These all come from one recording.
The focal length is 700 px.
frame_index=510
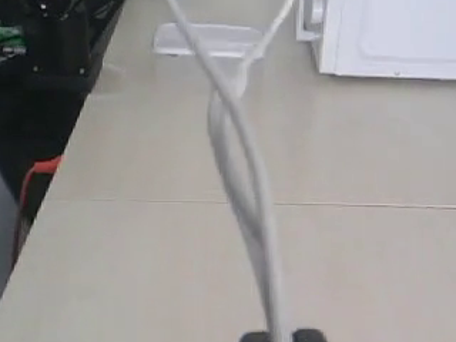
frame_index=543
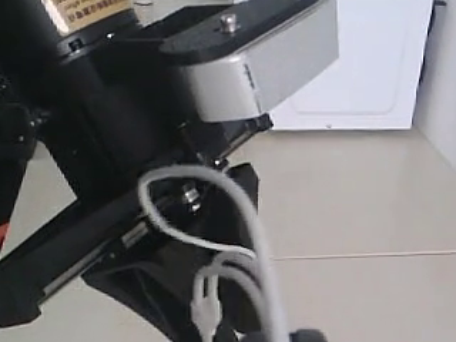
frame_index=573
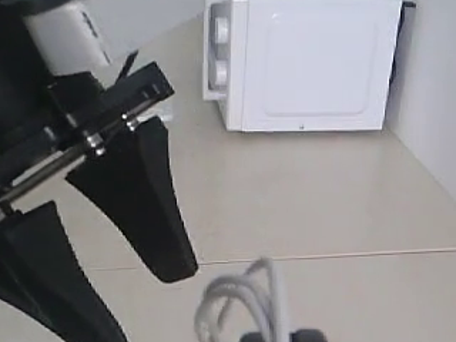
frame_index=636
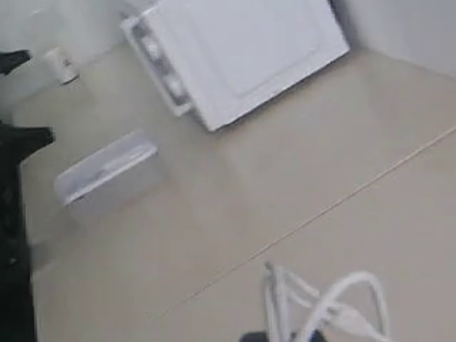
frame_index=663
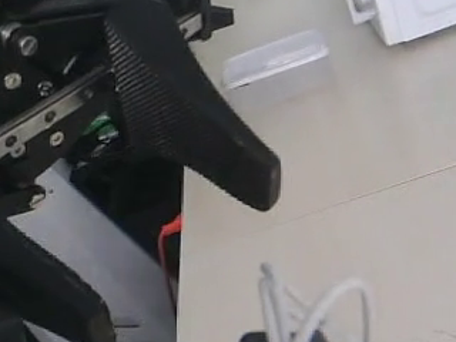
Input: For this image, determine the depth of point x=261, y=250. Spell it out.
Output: Thirty-four inches
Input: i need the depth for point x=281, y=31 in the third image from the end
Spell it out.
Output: Forty-eight inches
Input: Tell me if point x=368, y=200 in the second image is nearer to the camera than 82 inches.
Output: Yep
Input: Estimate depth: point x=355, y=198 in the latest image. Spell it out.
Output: Thirty-five inches
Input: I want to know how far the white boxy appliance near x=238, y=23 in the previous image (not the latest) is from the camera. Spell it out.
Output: Forty-eight inches
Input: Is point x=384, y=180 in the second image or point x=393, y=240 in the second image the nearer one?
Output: Point x=393, y=240 in the second image
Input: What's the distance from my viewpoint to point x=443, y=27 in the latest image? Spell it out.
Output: Forty-seven inches
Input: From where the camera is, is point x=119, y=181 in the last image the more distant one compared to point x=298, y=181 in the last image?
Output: Yep
